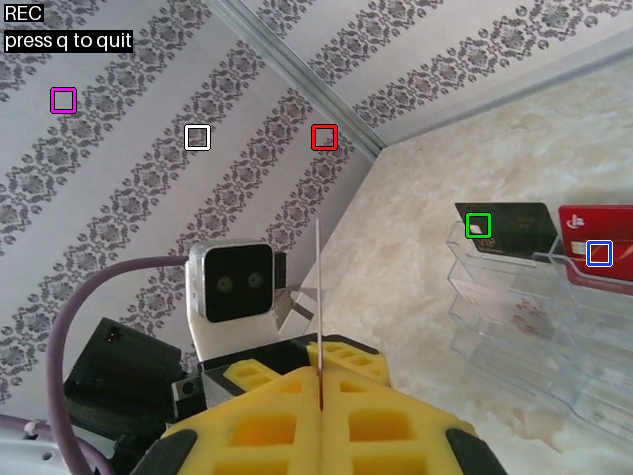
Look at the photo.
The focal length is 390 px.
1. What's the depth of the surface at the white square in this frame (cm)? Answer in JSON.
{"result_cm": 74.3}
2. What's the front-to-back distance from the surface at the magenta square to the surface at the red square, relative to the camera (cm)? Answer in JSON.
{"result_cm": 22.9}
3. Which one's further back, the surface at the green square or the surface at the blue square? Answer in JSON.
{"result": "surface at the green square"}
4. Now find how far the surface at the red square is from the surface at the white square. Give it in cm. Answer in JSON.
{"result_cm": 27.8}
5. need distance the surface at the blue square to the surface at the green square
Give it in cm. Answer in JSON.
{"result_cm": 9.9}
